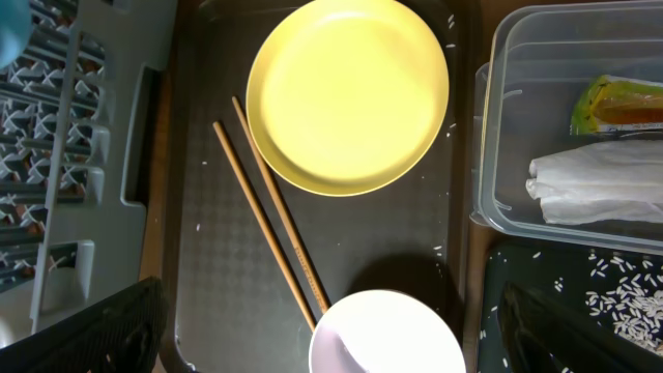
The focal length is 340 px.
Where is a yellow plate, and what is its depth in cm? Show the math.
Position in the image: (348, 88)
Endpoints: (247, 97), (448, 97)
Apparent size = 448 - 247 = 201 px
Actual size: about 18.6 cm
Depth = focal length * actual size / apparent size = 340 * 18.6 / 201 = 31.5 cm
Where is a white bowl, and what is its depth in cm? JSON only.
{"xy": [380, 335], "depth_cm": 29.9}
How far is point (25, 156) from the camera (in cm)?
40.1
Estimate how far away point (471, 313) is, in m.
0.283
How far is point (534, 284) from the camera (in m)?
0.272
